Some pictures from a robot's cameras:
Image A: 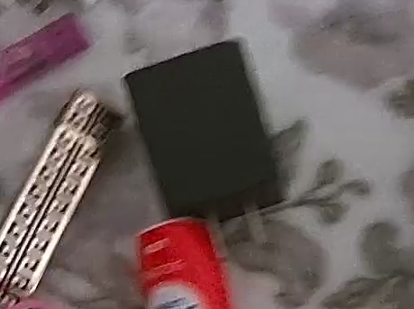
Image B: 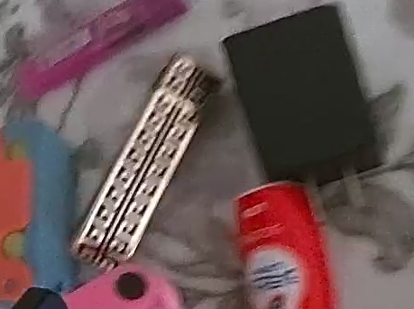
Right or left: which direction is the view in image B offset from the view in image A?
left
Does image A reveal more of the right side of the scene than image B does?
yes
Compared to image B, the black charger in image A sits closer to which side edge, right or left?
left
